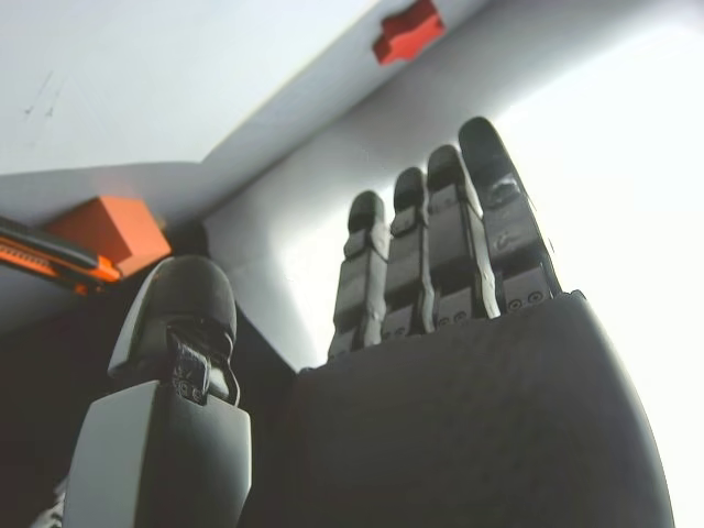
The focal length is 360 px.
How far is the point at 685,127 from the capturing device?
1.170 ft

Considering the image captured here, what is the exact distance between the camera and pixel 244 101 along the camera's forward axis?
0.290m

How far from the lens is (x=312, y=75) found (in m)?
0.314

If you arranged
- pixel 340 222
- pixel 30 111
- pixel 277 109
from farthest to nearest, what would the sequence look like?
1. pixel 340 222
2. pixel 277 109
3. pixel 30 111

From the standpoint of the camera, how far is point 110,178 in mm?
292

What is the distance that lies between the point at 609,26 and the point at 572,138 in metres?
0.109

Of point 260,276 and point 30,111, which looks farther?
point 260,276

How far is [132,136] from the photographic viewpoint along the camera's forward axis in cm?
24.6

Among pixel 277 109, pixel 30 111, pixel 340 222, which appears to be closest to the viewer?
pixel 30 111

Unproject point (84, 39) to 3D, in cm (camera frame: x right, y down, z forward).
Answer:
(-12.4, -10.3, 14.9)

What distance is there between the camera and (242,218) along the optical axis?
0.585 metres

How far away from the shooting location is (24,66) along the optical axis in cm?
14.5

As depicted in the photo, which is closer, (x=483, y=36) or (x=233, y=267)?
(x=483, y=36)

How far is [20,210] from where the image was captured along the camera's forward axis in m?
0.260

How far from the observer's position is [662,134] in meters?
0.365

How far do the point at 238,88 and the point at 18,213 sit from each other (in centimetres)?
19.0

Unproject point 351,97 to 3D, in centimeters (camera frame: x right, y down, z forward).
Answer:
(-3.0, -22.2, 43.7)

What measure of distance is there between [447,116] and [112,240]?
37.8cm

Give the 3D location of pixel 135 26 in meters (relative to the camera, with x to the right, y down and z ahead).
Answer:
(-0.108, -0.114, 0.159)

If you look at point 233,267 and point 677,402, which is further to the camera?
point 233,267

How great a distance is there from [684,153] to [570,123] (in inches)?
4.52

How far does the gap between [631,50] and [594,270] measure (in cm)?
22.9

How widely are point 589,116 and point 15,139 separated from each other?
47.1cm
